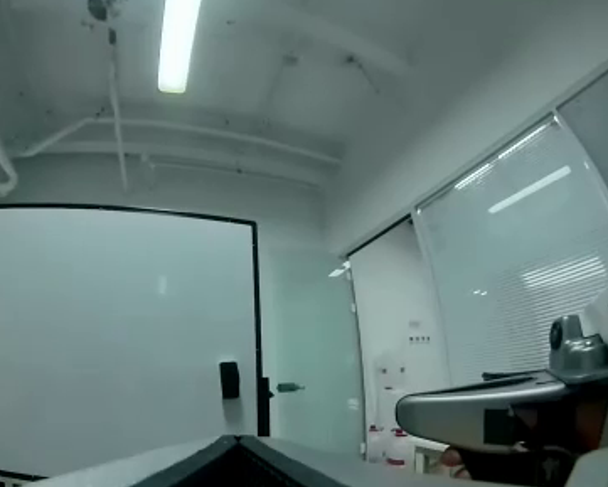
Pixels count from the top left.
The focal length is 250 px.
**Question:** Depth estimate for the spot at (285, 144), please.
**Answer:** 10.0 ft

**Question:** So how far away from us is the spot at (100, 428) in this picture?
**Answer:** 1.3 ft

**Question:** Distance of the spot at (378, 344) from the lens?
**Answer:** 7.9 ft

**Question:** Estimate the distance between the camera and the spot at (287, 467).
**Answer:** 0.2 ft

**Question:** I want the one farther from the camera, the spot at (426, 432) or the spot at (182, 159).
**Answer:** the spot at (182, 159)

